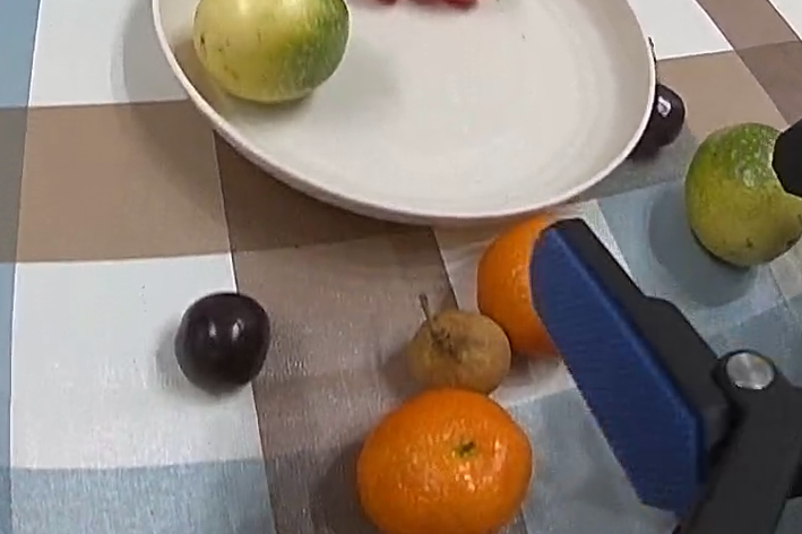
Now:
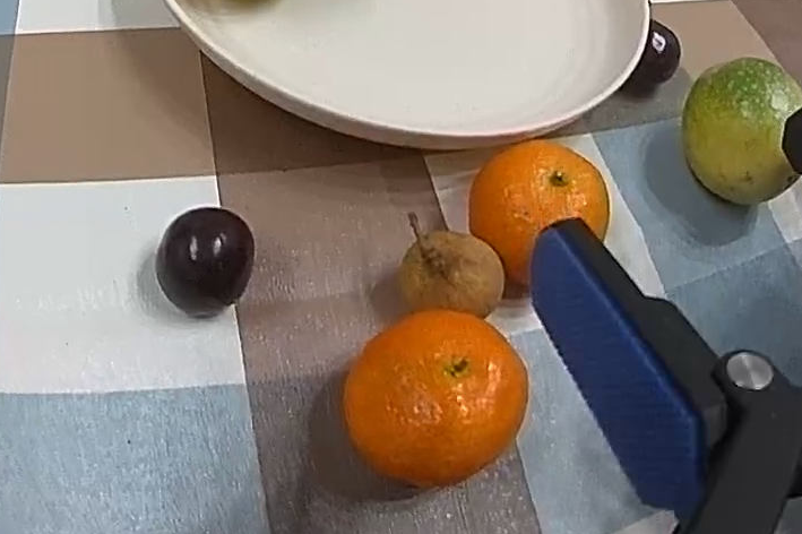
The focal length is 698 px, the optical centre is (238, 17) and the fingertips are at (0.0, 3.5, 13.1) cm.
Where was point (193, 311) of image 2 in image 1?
[211, 389]
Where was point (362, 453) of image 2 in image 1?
[373, 523]
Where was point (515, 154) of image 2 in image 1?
[523, 228]
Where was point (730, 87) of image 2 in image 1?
[733, 155]
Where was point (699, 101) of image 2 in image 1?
[703, 167]
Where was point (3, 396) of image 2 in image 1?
[30, 471]
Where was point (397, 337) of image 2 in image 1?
[408, 416]
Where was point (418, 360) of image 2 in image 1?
[428, 440]
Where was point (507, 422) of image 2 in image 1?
[511, 495]
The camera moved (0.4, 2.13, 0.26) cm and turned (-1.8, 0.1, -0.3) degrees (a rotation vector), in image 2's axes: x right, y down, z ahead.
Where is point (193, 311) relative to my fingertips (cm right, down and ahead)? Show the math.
Same point in image 1: (211, 389)
Lens distortion: too large to triangulate
Depth ≈ 19.2 cm
Right of the camera ≈ -1.3 cm
Down from the camera ≈ 8.7 cm
From the fingertips = (right, down, depth) - fingertips = (-1.3, 8.7, 19.2) - (0.0, 3.5, 13.1) = (-1.3, 5.2, 6.1) cm
Between the fingers? no
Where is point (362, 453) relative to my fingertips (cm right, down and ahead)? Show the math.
Same point in image 1: (373, 523)
Lens distortion: too large to triangulate
Depth ≈ 15.3 cm
Right of the camera ≈ 3.2 cm
Down from the camera ≈ 11.3 cm
From the fingertips = (right, down, depth) - fingertips = (3.2, 11.3, 15.3) - (0.0, 3.5, 13.1) = (3.2, 7.8, 2.2) cm
Between the fingers? no
